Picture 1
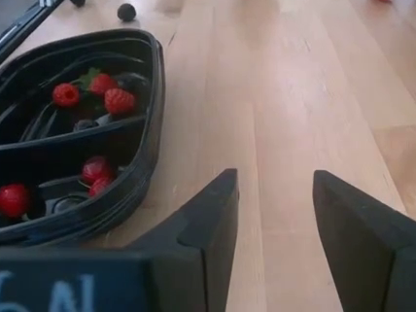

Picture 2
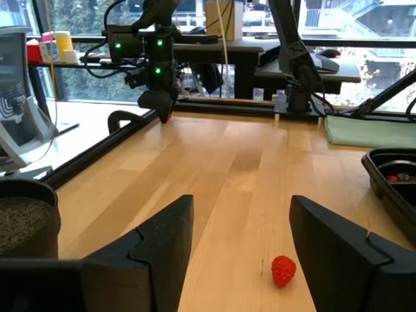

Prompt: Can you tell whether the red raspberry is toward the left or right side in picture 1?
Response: Left.

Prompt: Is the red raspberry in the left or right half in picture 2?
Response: Right.

